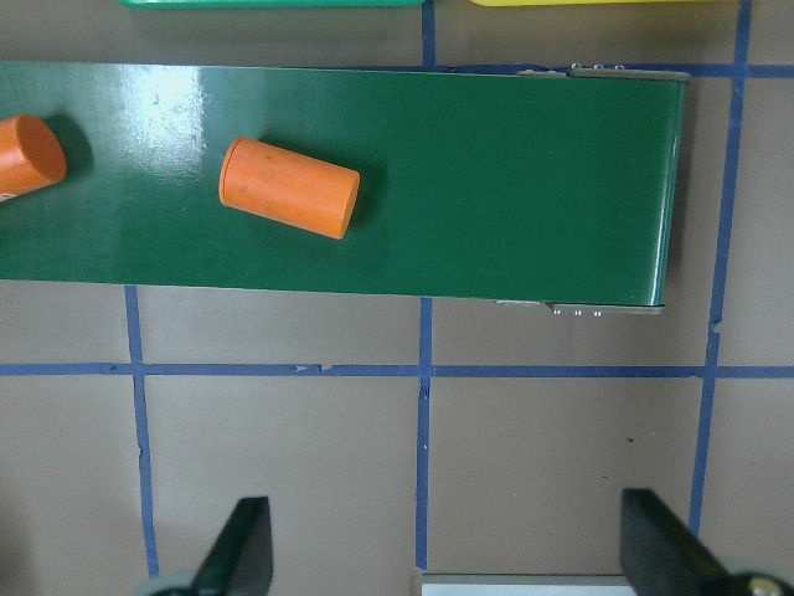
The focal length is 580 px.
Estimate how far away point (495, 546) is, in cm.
51.4
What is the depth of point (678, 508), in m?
0.504
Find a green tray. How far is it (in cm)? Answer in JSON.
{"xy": [511, 186], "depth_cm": 39.0}
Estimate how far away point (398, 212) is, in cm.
39.5
